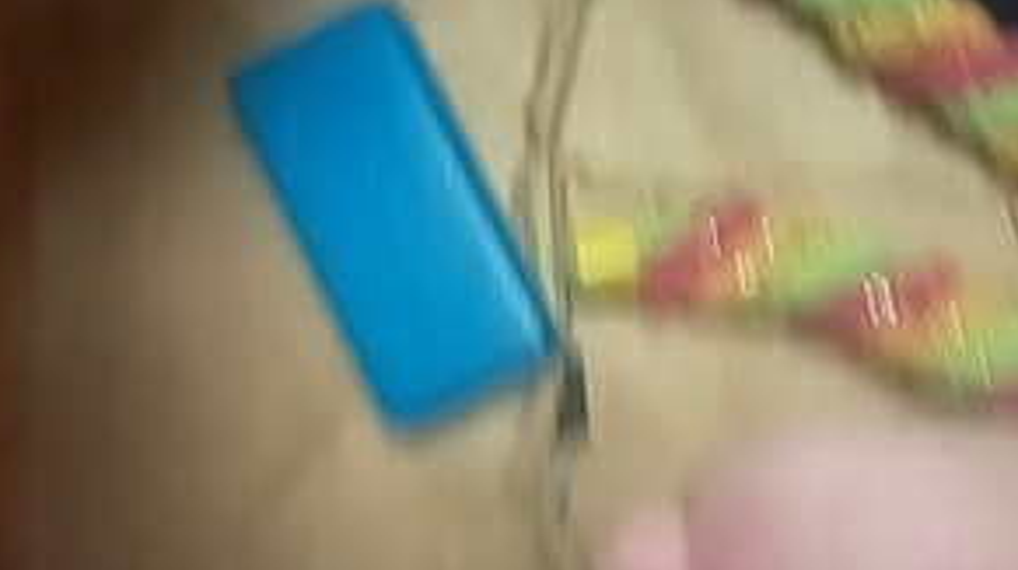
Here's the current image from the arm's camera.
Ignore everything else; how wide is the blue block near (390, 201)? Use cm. 3.0 centimeters
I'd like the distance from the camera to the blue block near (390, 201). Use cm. 18.1 centimeters
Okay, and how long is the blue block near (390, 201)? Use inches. 2.5 inches
